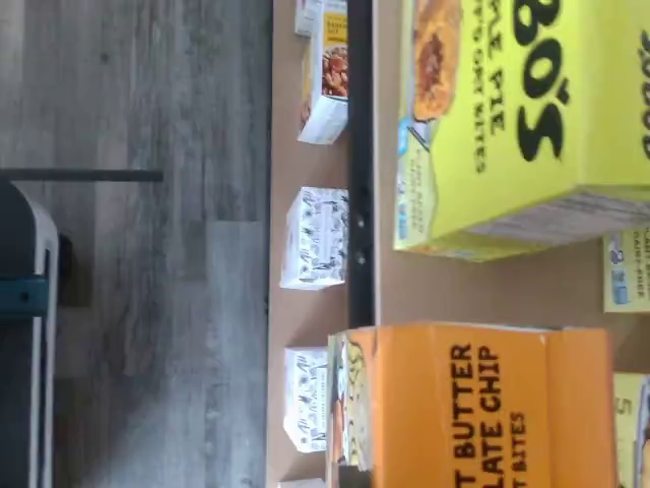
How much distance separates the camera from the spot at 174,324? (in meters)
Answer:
That's 0.985 meters.
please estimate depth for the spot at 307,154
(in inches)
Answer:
Maybe 38.5 inches.
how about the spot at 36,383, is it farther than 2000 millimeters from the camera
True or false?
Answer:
False
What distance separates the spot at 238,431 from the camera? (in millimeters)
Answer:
About 981 millimeters from the camera.
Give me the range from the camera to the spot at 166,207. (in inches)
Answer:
Roughly 39.6 inches.
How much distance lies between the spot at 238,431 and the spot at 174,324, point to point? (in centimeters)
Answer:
Somewhere around 19.9 centimeters.
